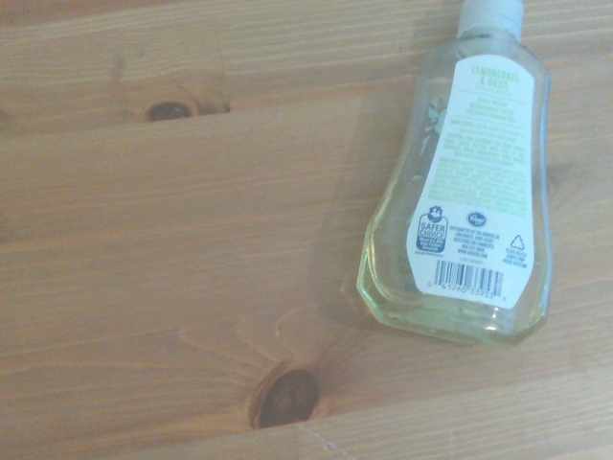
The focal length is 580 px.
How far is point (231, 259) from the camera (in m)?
0.252
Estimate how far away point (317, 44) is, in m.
0.277
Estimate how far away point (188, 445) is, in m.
0.234
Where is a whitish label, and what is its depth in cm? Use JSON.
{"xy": [471, 235], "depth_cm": 22.1}
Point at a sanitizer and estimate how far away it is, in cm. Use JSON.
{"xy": [456, 265], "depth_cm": 21.7}
